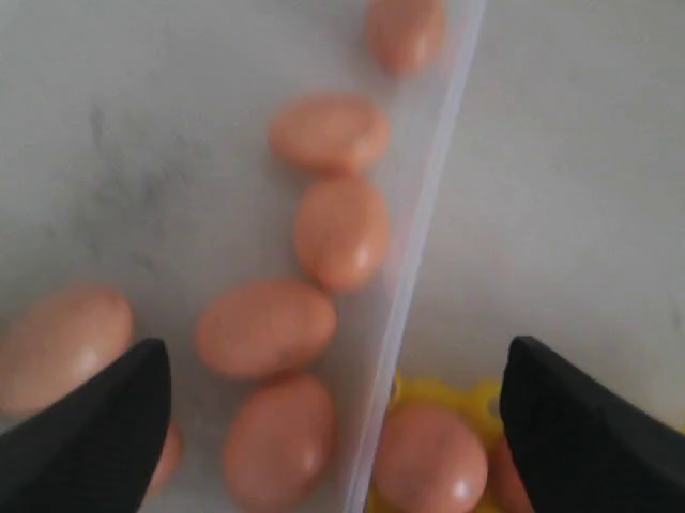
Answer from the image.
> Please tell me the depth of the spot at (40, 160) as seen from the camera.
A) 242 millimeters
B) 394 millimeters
A
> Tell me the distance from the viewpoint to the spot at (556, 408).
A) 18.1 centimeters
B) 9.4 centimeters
B
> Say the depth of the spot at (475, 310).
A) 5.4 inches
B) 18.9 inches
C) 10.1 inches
C
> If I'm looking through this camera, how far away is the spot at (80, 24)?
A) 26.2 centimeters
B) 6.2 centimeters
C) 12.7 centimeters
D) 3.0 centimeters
A
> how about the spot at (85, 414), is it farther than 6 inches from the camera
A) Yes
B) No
B
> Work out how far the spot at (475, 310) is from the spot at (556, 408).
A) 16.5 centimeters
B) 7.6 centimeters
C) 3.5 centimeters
A
